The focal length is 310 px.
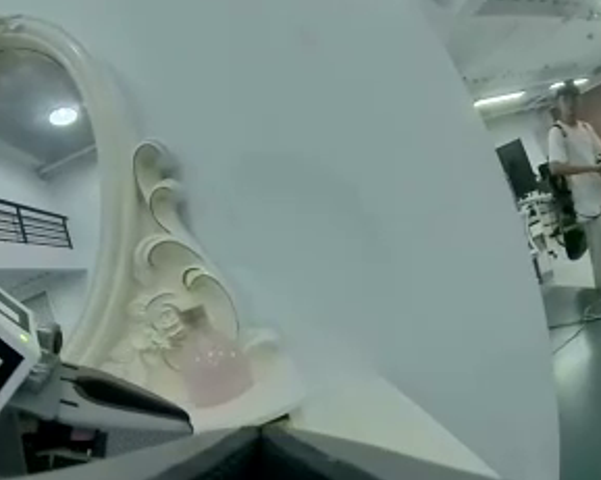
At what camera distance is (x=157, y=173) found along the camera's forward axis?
0.384 metres

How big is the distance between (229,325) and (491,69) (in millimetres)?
4325

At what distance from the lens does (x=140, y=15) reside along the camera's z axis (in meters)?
0.427

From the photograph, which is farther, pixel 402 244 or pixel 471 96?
pixel 471 96

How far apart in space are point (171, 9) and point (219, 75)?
0.162 m

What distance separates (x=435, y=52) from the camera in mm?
512

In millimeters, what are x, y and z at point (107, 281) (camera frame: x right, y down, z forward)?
(-242, 49, 347)

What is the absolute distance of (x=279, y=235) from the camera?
0.432 meters

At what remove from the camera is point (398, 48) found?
1.640ft

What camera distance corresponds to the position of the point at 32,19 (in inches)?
14.25

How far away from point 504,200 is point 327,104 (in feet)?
1.085

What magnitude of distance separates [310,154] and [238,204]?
12.8 cm

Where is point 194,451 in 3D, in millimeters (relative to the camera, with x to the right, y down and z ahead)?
(-31, 63, 77)

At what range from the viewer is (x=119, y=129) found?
37.4 cm

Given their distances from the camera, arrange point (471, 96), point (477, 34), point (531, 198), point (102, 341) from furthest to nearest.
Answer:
point (531, 198) → point (477, 34) → point (471, 96) → point (102, 341)

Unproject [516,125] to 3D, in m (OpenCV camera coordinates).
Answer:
(3.231, -1.741, 4.215)

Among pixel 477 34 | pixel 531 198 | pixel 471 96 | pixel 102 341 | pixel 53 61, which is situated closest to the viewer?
pixel 102 341

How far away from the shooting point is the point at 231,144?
435 millimetres

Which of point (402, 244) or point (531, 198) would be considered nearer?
point (402, 244)

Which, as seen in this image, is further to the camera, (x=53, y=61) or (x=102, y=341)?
(x=53, y=61)

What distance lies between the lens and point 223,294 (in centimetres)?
37.1

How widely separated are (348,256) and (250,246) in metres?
0.138

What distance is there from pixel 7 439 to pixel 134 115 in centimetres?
43.5
